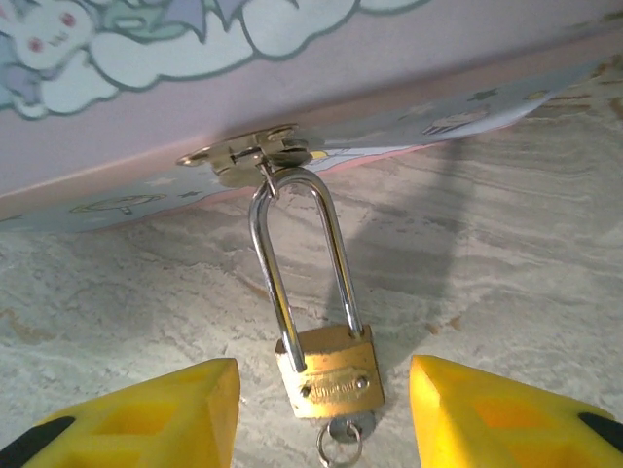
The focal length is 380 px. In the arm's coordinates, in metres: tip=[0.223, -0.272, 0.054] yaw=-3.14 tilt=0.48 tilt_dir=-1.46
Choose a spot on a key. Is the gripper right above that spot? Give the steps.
Key: pixel (343, 437)
Going straight down, the gripper lands at: (325, 355)
Gap right in the image ~ 0.005 m
Gap up in the image ~ -0.033 m
Image right, in the arm's axes = (cos(yaw), sin(yaw)) = (cos(-3.14), sin(-3.14)) = (-1.000, -0.002)
Image up, in the arm's axes = (-sin(yaw), cos(yaw)) = (0.002, -1.000)
Move = gap right * image right + gap up * image up = 0.005 * (-1.000, -0.002) + (-0.033) * (0.002, -1.000) = (-0.005, 0.033) m
Goal = tip + move = (0.223, -0.272) + (-0.005, 0.033) = (0.218, -0.239) m
Distance to move = sqrt((-0.005)**2 + 0.033**2) = 0.033 m
Lined up (within 0.02 m)? 0.033 >= 0.02, so no
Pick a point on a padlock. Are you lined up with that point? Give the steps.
Padlock: pixel (331, 374)
Going straight down, the gripper lands at: (325, 355)
Gap right in the image ~ 0.001 m
Gap up in the image ~ -0.006 m
Image right, in the arm's axes = (cos(yaw), sin(yaw)) = (cos(-3.14), sin(-3.14)) = (-1.000, -0.002)
Image up, in the arm's axes = (-sin(yaw), cos(yaw)) = (0.002, -1.000)
Move = gap right * image right + gap up * image up = 0.001 * (-1.000, -0.002) + (-0.006) * (0.002, -1.000) = (-0.001, 0.006) m
Goal = tip + move = (0.223, -0.272) + (-0.001, 0.006) = (0.222, -0.266) m
Distance to move = sqrt((-0.001)**2 + 0.006**2) = 0.006 m
Lined up (within 0.02 m)? 0.006 < 0.02, so yes
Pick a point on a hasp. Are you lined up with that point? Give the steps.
Hasp: pixel (255, 157)
Going straight down, the gripper lands at: (325, 355)
Gap right in the image ~ -0.013 m
Gap up in the image ~ 0.050 m
Image right, in the arm's axes = (cos(yaw), sin(yaw)) = (cos(-3.14), sin(-3.14)) = (-1.000, -0.002)
Image up, in the arm's axes = (-sin(yaw), cos(yaw)) = (0.002, -1.000)
Move = gap right * image right + gap up * image up = -0.013 * (-1.000, -0.002) + 0.050 * (0.002, -1.000) = (0.013, -0.050) m
Goal = tip + move = (0.223, -0.272) + (0.013, -0.050) = (0.236, -0.322) m
Distance to move = sqrt(0.013**2 + (-0.050)**2) = 0.052 m
Lined up (within 0.02 m)? 0.052 >= 0.02, so no
